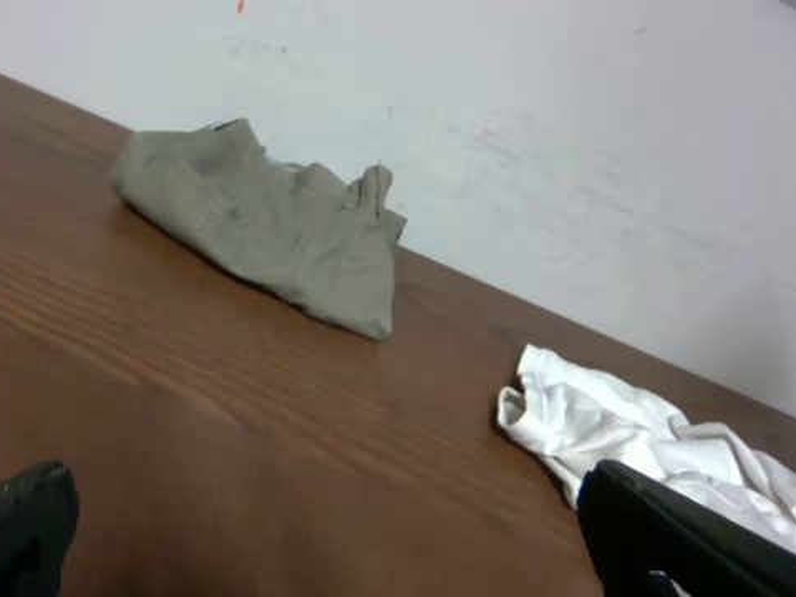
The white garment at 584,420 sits 385 millimeters from the gripper's fingertips.
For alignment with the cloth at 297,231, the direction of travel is left.
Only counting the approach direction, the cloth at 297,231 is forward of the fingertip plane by 370 millimeters.
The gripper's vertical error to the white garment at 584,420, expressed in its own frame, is 197 millimeters down.
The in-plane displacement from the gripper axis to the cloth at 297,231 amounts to 30 millimeters left and 78 millimeters down.
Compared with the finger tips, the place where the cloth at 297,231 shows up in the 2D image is higher.
